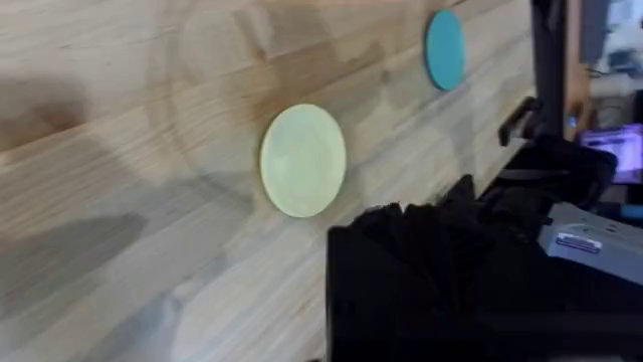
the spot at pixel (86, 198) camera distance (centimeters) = 24.8
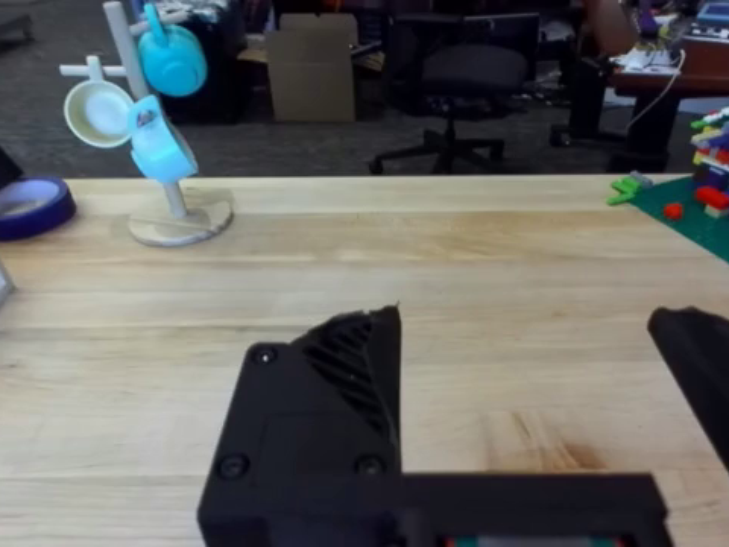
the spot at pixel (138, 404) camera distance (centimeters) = 39.0
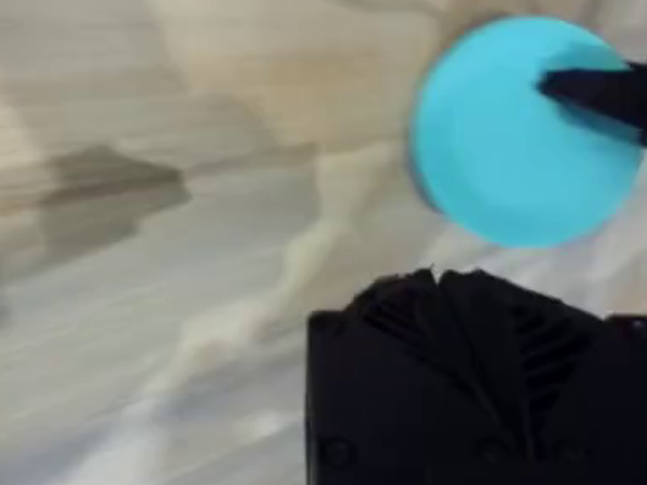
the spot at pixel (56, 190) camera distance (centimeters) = 22.2
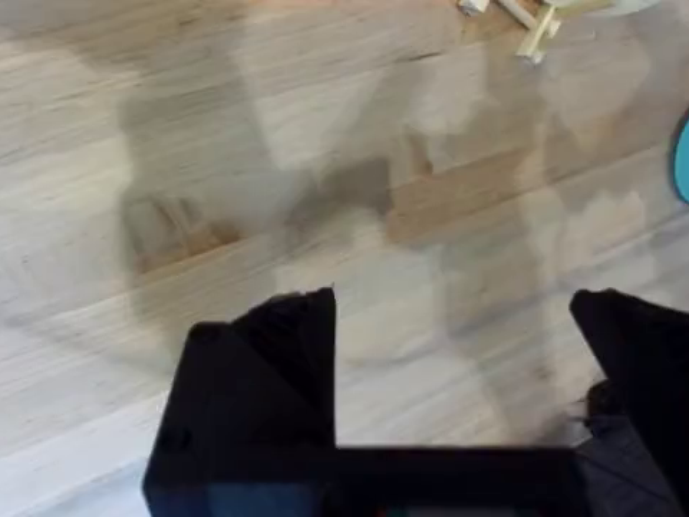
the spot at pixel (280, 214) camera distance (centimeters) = 38.6
